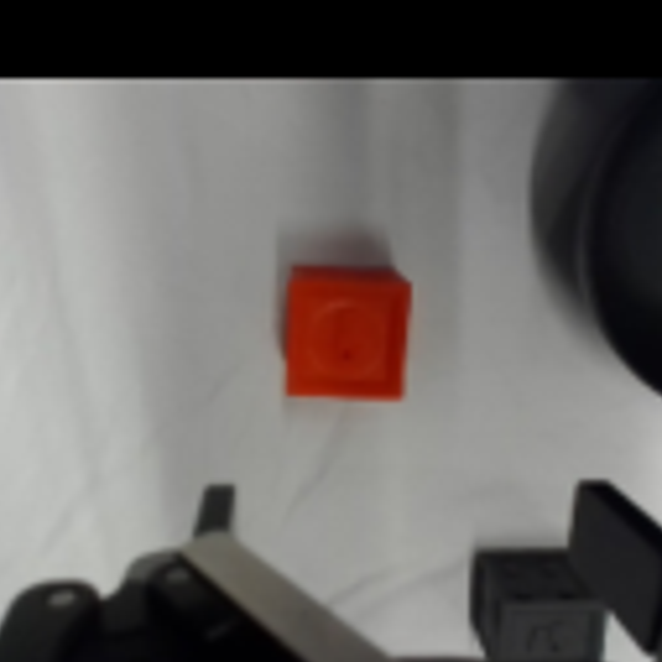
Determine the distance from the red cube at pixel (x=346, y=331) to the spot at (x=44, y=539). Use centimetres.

22.9 centimetres

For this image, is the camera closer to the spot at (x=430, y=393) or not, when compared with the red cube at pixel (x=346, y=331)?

no

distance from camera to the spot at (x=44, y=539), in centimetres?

35.8 centimetres

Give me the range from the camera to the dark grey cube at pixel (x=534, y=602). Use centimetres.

33.3 centimetres

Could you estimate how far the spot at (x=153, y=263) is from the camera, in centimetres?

33.3 centimetres

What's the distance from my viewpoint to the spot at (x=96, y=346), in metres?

0.339 metres

